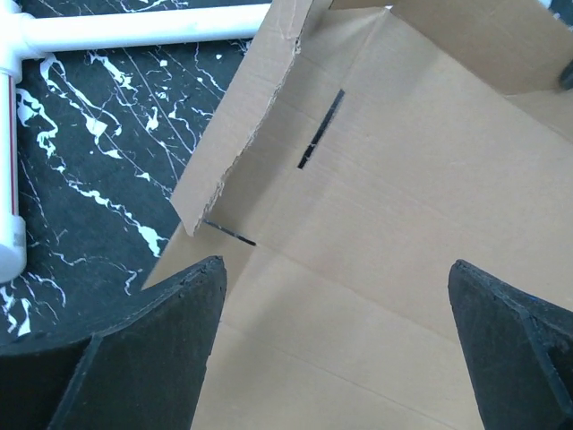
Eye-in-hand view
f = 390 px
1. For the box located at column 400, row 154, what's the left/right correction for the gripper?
right by 44 mm
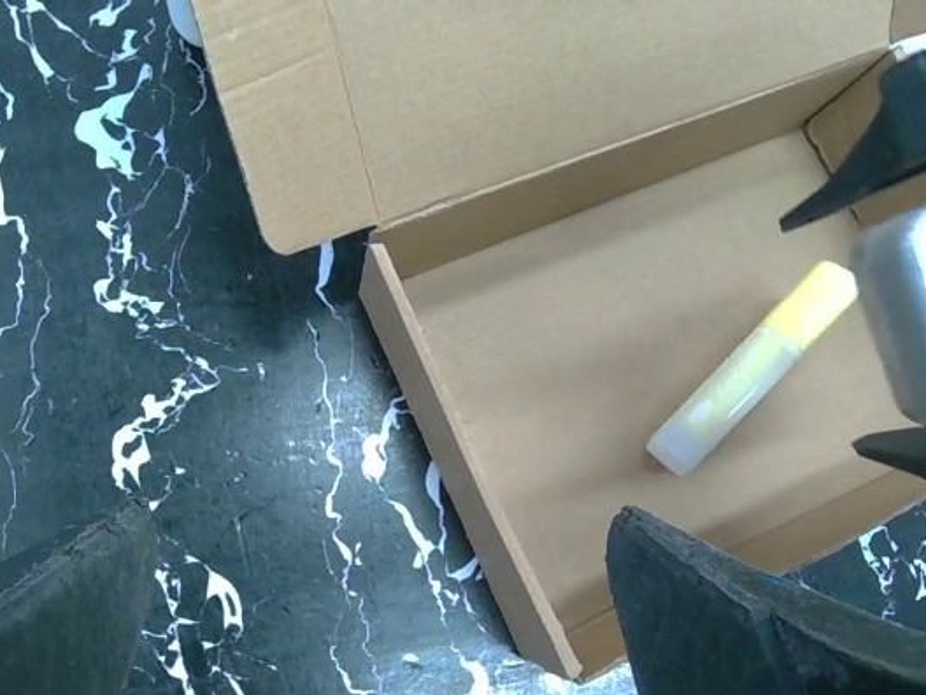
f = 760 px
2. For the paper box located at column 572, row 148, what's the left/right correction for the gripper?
right by 75 mm
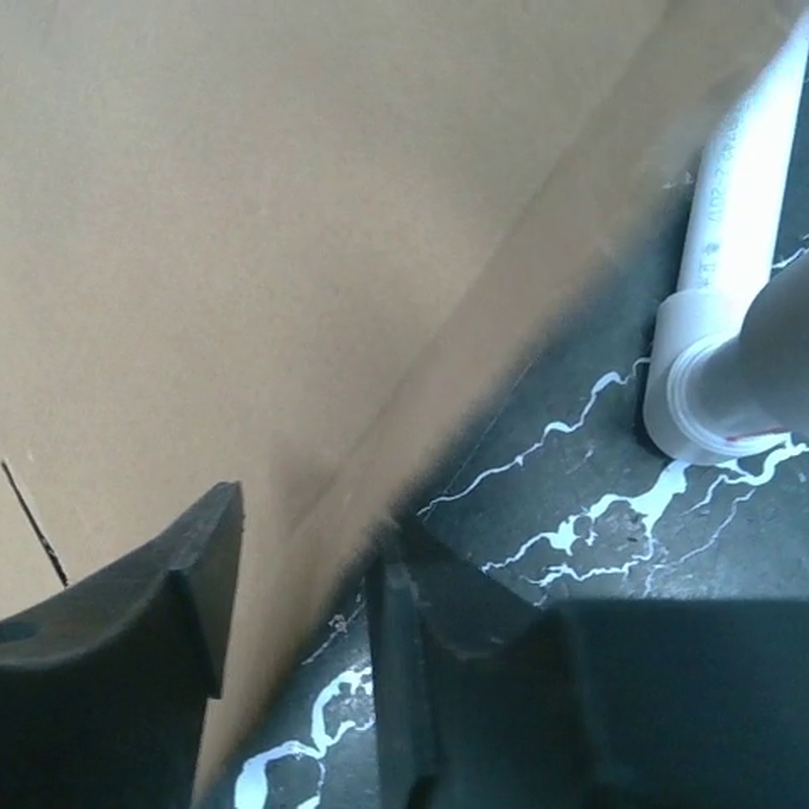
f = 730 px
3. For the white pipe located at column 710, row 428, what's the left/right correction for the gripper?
right by 103 mm
